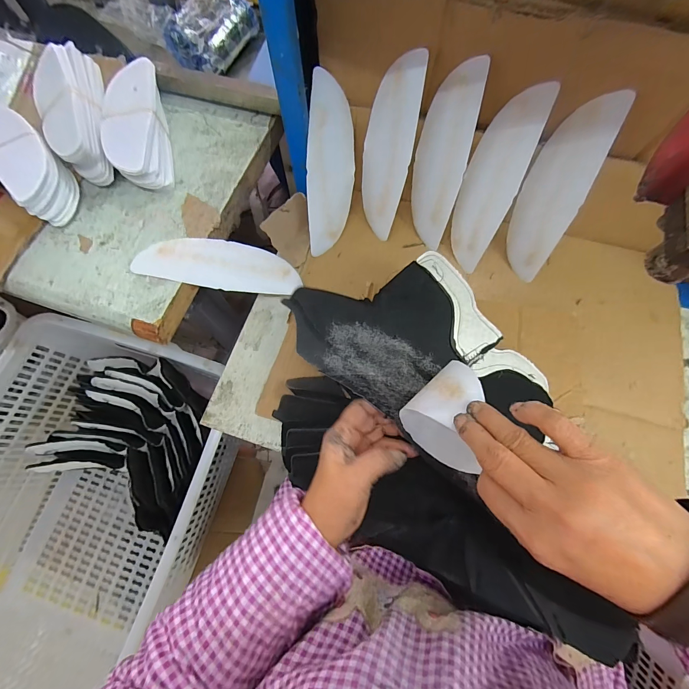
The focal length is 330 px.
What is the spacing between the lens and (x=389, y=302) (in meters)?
0.384

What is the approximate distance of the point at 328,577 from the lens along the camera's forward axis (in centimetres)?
27.0

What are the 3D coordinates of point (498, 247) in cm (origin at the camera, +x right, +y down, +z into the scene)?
(22.8, -14.4, 48.9)

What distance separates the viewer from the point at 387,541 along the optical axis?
36.8cm

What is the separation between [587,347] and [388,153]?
375 mm

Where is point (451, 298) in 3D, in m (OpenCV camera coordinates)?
(0.126, -0.054, 0.387)

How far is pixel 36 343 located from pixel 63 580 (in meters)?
0.481

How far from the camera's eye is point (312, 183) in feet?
1.498

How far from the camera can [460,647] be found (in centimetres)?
25.3

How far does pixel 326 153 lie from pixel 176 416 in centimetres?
51.0

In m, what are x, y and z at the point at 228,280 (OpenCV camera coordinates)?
(-0.163, -0.090, 0.462)

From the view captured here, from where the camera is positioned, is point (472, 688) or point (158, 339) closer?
point (472, 688)

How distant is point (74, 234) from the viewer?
1.560 feet

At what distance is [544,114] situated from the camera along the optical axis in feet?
1.187

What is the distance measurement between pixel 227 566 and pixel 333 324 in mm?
243

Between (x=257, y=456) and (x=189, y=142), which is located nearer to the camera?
(x=189, y=142)

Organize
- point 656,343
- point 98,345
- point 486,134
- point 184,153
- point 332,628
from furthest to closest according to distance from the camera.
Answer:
point 98,345 > point 184,153 > point 656,343 > point 486,134 > point 332,628

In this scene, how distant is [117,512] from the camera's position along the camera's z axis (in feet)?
2.271

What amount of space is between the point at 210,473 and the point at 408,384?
42.9 cm

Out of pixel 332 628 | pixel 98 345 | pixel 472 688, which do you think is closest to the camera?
pixel 472 688

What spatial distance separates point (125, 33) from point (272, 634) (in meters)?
0.929

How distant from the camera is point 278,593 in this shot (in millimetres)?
257

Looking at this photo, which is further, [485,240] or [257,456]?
[257,456]
